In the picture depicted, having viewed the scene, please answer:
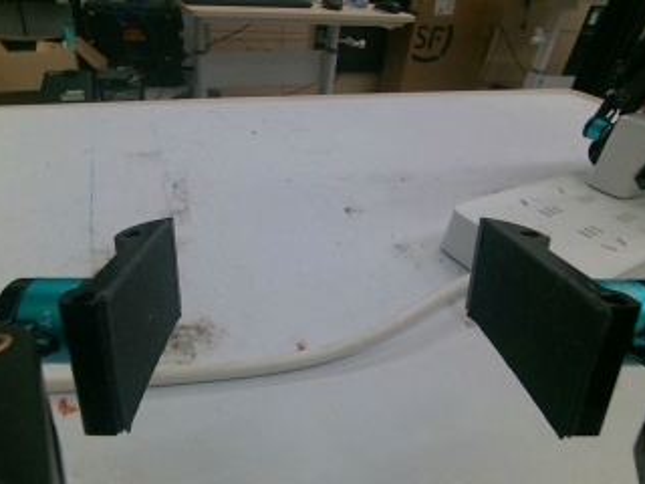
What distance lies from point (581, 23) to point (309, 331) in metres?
2.76

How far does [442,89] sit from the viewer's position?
2.71 m

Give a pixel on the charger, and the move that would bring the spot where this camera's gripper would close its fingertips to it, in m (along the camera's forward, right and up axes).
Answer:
(629, 154), offset (0.187, 0.200, 0.065)

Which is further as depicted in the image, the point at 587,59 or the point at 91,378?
the point at 587,59

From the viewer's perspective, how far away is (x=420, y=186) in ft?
1.18

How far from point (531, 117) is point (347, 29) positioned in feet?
7.16

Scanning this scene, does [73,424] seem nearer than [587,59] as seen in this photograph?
Yes

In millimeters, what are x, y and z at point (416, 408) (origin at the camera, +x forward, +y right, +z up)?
(187, 39, -70)

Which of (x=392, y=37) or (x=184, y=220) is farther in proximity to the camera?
(x=392, y=37)

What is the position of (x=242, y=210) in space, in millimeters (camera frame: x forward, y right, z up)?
(298, -55, 21)

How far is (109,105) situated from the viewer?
43.5cm

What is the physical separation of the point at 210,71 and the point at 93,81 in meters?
0.49

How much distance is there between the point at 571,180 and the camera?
0.33 meters

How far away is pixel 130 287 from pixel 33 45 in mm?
2672

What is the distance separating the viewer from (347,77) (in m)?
2.71

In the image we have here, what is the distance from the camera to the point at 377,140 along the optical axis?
0.43 m

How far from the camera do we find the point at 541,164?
0.43 metres

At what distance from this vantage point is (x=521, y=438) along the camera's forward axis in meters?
0.18

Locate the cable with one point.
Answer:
[313,353]
